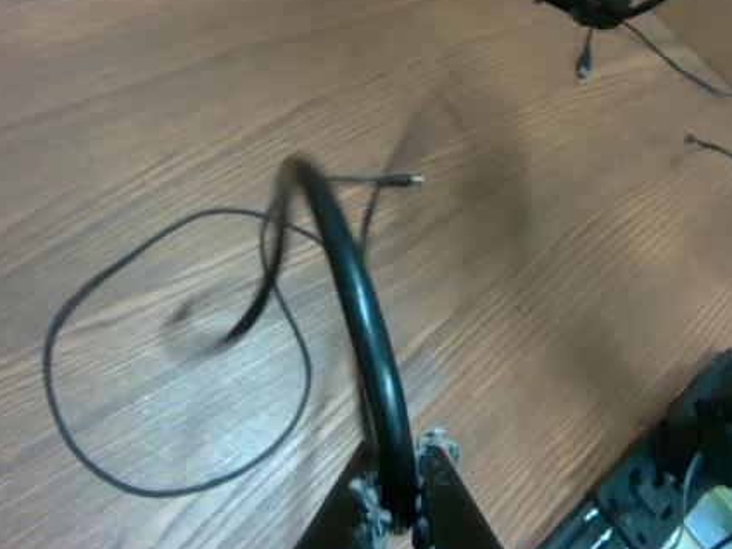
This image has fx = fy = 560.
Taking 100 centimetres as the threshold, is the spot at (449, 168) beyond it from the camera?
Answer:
Nope
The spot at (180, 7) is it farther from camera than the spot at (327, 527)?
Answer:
Yep
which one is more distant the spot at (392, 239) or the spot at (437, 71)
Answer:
The spot at (437, 71)
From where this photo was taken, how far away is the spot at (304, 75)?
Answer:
64.3 centimetres
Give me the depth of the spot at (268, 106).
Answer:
61.2 centimetres
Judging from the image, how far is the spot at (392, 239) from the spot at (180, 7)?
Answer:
36.6 centimetres
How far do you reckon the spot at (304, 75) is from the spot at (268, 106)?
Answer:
6.6 centimetres
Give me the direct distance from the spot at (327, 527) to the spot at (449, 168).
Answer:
59.0 centimetres
